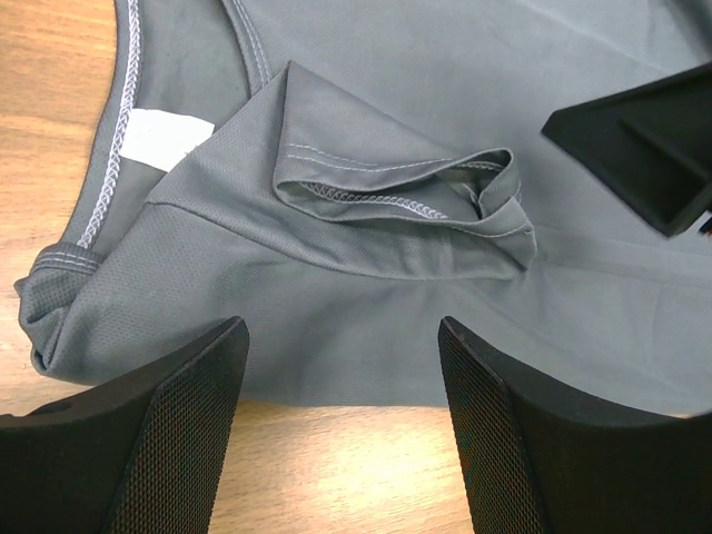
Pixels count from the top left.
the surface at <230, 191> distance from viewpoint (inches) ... 7.2
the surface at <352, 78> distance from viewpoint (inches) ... 8.5
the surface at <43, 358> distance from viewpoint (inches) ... 5.8
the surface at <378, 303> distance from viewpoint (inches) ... 8.1
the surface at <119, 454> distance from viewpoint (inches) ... 2.9
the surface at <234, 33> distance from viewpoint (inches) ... 7.7
